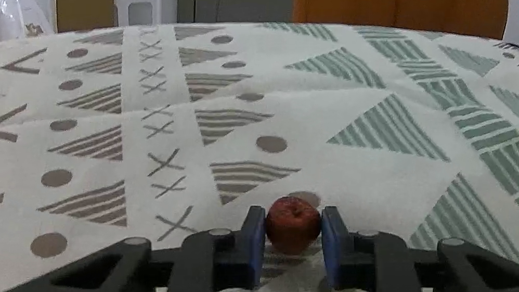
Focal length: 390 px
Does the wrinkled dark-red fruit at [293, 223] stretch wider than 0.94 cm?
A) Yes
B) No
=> A
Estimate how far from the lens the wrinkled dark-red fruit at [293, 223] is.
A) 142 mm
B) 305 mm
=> A
